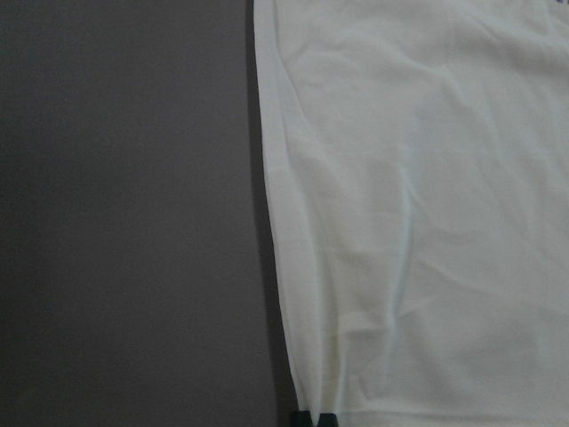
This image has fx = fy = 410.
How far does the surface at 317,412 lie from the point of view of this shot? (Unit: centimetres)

15.9 centimetres.

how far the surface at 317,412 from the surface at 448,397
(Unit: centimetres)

5.8 centimetres.

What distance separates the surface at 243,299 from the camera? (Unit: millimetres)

173 millimetres.

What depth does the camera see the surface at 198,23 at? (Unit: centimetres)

20.1 centimetres.

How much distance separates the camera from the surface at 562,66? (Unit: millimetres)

215 millimetres.

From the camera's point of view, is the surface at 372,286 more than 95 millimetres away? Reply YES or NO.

YES.

